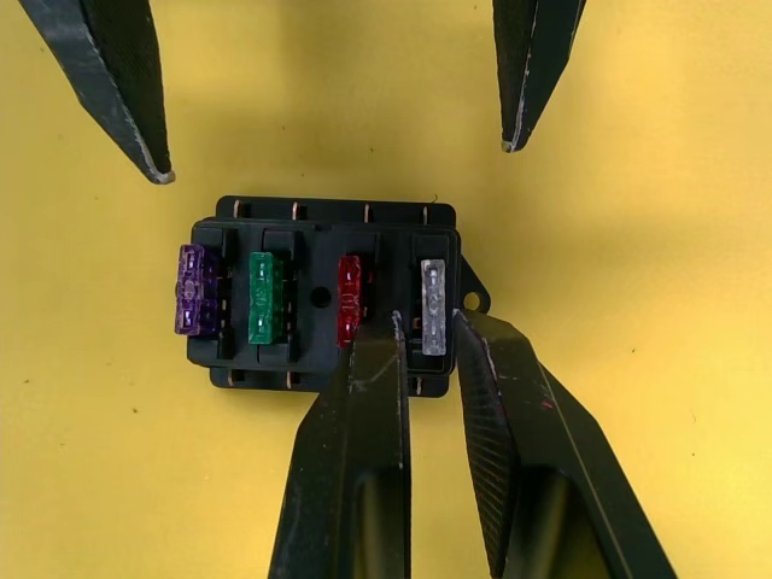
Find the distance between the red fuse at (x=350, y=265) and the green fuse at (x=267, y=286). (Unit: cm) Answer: 2.0
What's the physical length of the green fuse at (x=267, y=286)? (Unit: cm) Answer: 2.1
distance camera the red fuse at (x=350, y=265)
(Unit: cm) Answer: 11.1
